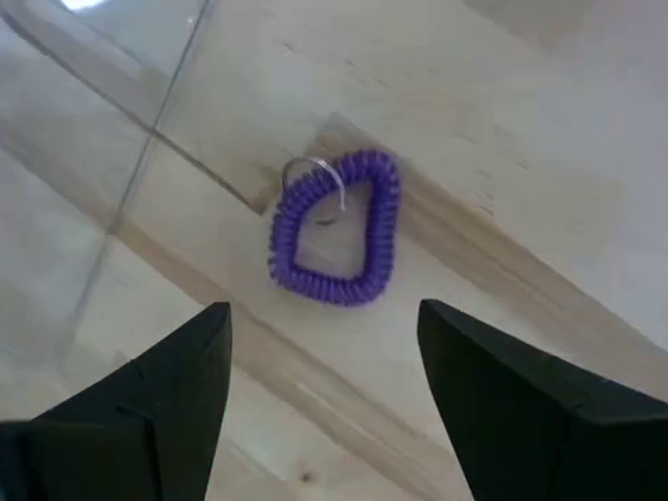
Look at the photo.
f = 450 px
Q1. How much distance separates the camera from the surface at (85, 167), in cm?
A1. 16.5 centimetres.

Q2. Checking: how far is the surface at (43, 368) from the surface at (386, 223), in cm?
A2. 17.0 centimetres.

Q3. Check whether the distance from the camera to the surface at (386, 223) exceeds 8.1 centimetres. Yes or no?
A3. Yes.

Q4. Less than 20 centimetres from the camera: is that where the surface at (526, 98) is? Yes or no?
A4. Yes.

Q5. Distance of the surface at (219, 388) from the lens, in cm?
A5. 8.8 centimetres.

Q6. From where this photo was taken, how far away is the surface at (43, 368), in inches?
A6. 7.7 inches.

